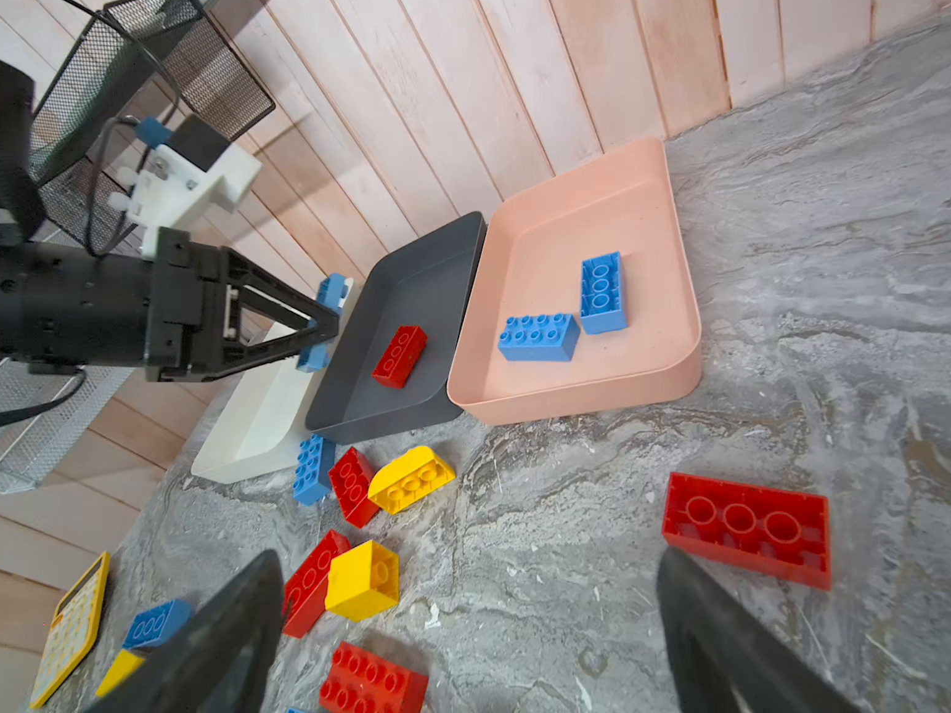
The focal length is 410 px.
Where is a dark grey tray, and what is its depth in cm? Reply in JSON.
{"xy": [416, 288], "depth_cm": 56.2}
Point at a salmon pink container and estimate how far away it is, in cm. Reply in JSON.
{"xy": [605, 208], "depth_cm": 43.6}
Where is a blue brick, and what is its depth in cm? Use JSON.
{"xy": [601, 305], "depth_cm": 31.7}
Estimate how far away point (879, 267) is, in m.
0.249
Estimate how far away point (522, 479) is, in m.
0.293
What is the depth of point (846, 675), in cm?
16.1
